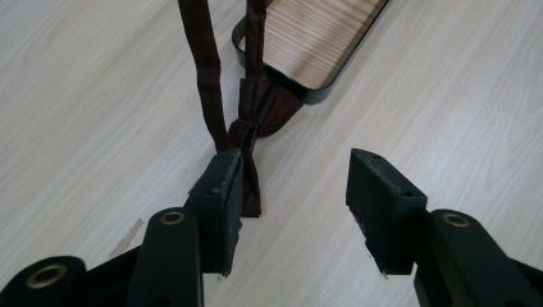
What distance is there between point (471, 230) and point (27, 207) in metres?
0.311

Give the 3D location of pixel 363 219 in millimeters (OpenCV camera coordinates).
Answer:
(30, 21, 90)

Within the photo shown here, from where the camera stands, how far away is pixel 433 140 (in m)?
0.243

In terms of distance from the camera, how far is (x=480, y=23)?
10.62 inches

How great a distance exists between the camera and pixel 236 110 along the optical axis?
0.830ft

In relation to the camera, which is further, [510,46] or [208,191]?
[510,46]

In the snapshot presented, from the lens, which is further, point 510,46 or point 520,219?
point 510,46

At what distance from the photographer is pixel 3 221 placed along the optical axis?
0.771 feet

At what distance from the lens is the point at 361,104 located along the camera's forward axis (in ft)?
0.827

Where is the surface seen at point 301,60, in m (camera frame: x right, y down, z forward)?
(0.027, -0.086, 0.256)

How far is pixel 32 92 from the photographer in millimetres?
264

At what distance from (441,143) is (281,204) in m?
0.149

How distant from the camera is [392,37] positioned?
269 mm

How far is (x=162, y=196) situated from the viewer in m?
0.236

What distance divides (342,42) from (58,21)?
289 mm

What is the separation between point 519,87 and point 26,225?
45.1cm

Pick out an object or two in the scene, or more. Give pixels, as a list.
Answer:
- dark bow tie (252, 128)

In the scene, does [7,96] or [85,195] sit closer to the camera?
[85,195]
